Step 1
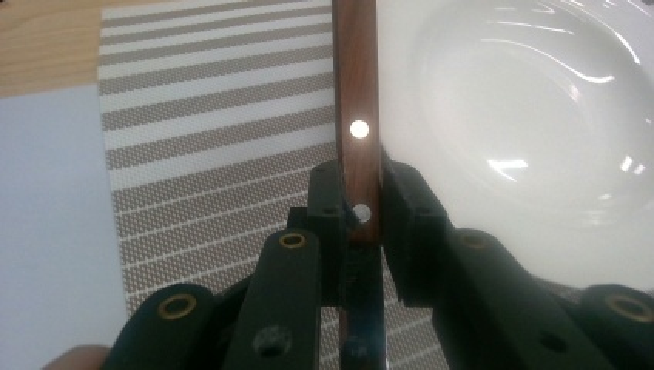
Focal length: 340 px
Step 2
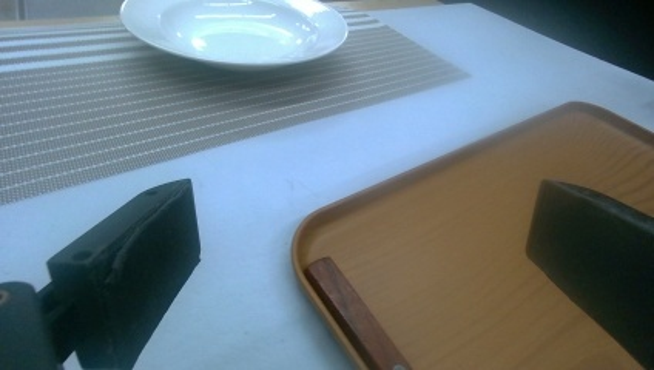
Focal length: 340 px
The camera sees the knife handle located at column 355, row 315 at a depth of 15.7 cm.
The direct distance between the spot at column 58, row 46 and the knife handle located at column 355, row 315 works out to 34.8 cm.
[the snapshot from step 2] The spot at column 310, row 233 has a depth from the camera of 19.2 cm.
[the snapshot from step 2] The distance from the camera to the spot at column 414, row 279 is 18.6 cm.
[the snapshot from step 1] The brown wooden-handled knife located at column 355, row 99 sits 9.9 cm from the camera.
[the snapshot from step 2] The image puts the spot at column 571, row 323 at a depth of 18.4 cm.
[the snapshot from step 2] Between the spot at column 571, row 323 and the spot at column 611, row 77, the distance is 44.0 cm.
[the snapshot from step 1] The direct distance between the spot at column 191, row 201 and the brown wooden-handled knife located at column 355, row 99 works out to 10.6 cm.
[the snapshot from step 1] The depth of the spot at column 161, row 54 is 19.7 cm.
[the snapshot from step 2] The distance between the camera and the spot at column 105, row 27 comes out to 34.4 cm.
